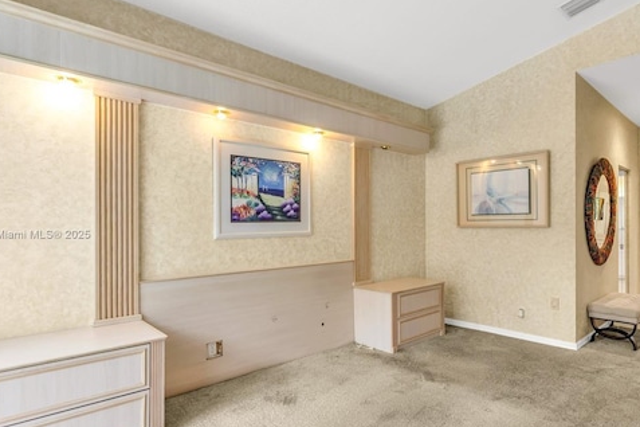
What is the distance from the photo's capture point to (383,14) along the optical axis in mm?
3207

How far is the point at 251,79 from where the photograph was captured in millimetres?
3215

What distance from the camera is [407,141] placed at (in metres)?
4.57

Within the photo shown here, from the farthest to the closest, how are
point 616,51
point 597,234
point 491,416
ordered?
point 597,234 > point 616,51 > point 491,416

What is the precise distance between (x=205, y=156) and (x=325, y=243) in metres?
1.47

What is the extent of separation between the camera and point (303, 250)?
390 cm

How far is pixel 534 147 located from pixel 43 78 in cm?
429

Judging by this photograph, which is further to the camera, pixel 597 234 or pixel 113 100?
pixel 597 234

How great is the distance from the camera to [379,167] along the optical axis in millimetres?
4654

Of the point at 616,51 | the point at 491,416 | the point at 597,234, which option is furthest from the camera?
the point at 597,234

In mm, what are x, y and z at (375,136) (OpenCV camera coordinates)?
(593, -806, 4184)

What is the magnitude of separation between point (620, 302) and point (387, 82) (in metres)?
3.46

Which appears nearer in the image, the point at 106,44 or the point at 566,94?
the point at 106,44

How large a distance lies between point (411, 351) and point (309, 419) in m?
1.67

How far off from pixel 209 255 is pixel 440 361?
231cm

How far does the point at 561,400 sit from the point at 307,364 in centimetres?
208

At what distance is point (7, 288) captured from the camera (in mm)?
2454

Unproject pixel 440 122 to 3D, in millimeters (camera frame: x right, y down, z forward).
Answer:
(1565, -1156, 5047)

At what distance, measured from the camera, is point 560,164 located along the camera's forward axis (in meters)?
3.96

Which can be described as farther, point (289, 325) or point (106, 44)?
point (289, 325)

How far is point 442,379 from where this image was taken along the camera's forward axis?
10.4 feet

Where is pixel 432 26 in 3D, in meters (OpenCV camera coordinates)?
(0.98, -1.60, 3.43)

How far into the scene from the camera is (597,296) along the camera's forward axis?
4295 millimetres
